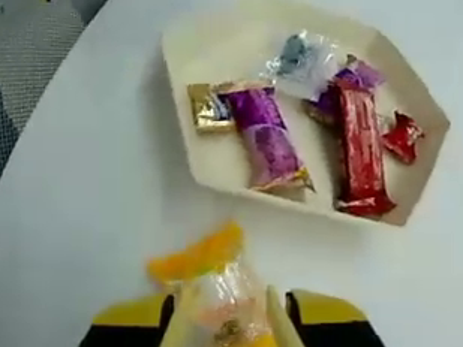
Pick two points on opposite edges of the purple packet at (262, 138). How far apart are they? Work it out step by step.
True size: about 2.7 cm
Edges: (244, 145), (287, 130)
Apparent size = sqrt((287 - 244)^2 + (145 - 130)^2) = 46 px
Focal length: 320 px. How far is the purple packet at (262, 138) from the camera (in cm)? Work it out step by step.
Distance from the camera = focal length * true size / apparent size = 320 * 2.7 / 46 = 18.8 cm
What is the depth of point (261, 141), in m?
0.180
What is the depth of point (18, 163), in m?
0.175
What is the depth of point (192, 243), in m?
0.166
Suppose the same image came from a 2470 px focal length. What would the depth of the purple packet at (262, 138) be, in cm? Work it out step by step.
Distance from the camera = focal length * true size / apparent size = 2470 * 2.7 / 46 = 145.0 cm
